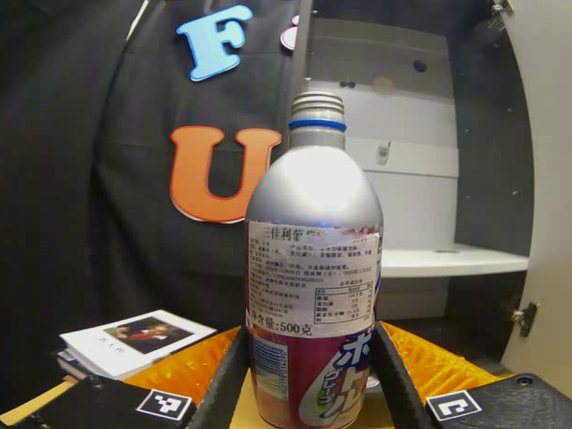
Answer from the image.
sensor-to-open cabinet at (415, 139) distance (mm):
583
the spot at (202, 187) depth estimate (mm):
748
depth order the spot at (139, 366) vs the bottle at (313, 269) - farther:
spot at (139, 366)
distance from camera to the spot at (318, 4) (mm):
506
